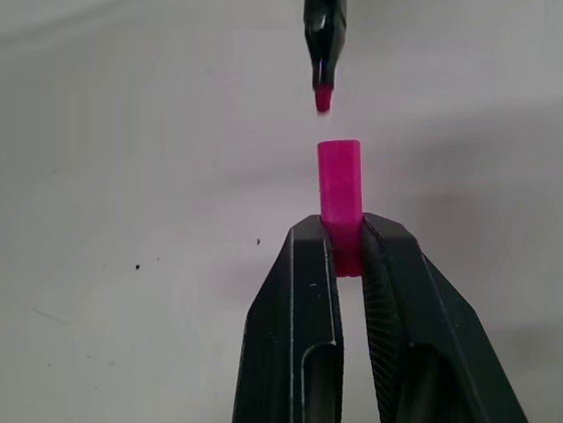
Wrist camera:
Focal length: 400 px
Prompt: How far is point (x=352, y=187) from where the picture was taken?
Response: The camera is 0.095 m from point (x=352, y=187).

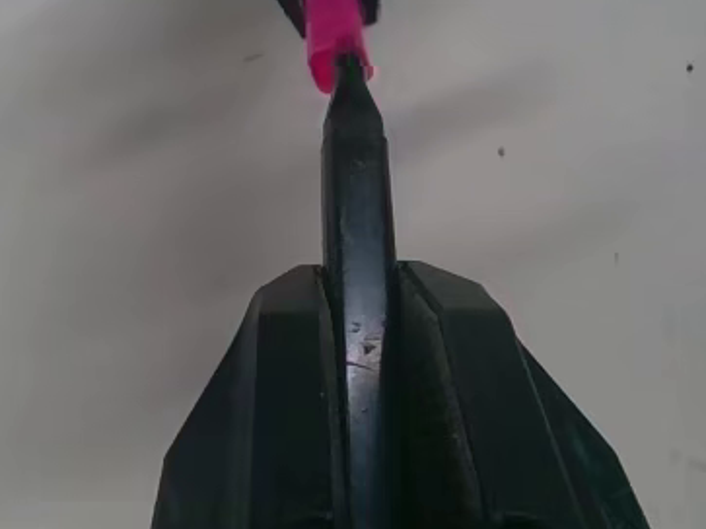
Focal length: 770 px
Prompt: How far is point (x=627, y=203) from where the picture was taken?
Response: The camera is 0.192 m from point (x=627, y=203).

